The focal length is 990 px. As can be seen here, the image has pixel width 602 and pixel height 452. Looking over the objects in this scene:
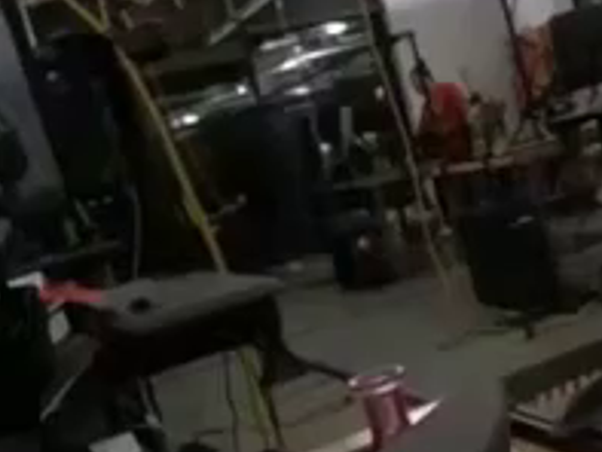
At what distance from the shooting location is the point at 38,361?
2.529 feet

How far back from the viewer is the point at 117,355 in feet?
3.763

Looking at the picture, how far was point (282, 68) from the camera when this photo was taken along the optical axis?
18.042 ft

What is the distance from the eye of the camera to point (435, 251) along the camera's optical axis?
540.8 cm

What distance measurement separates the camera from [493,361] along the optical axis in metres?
4.068

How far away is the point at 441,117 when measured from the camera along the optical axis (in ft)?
17.586

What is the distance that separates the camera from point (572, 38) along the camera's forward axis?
15.443 ft

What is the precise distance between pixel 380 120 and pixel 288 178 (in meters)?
0.584

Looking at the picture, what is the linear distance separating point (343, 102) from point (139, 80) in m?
4.069

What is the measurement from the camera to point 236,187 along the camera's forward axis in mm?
5542

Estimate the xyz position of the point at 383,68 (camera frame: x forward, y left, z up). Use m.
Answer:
(5.437, -0.459, 0.852)

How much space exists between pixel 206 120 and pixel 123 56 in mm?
4121

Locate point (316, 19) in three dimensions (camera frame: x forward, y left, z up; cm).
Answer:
(546.5, -10.3, 110.5)

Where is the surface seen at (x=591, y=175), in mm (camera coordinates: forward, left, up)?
(4945, -1485, 263)

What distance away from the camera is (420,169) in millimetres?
5394
